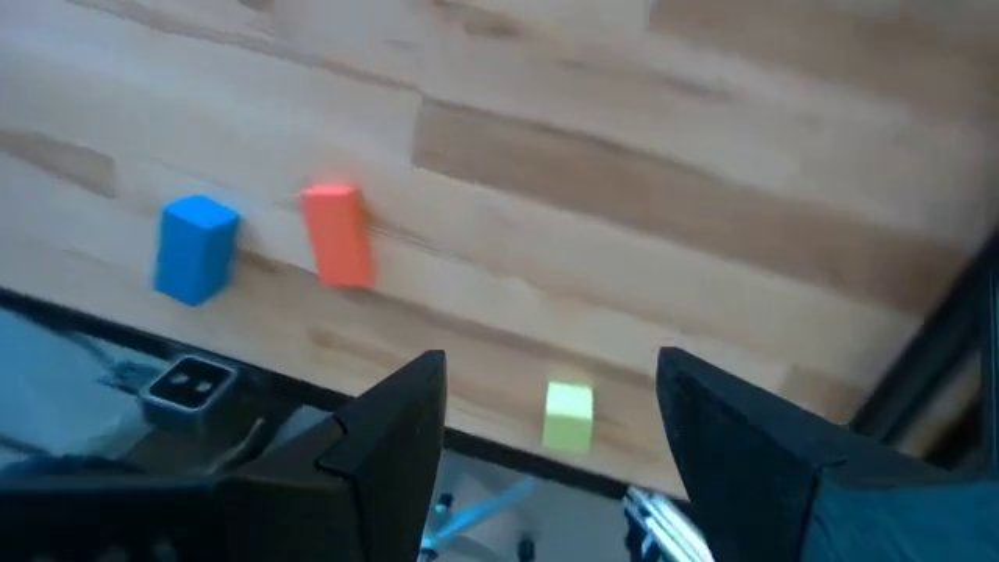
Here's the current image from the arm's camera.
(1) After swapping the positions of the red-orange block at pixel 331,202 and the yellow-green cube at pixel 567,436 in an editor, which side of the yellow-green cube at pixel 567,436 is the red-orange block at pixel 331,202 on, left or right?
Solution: Right
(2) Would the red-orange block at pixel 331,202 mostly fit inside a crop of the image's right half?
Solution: No
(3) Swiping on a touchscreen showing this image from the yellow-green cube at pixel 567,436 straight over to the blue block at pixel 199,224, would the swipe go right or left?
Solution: Left
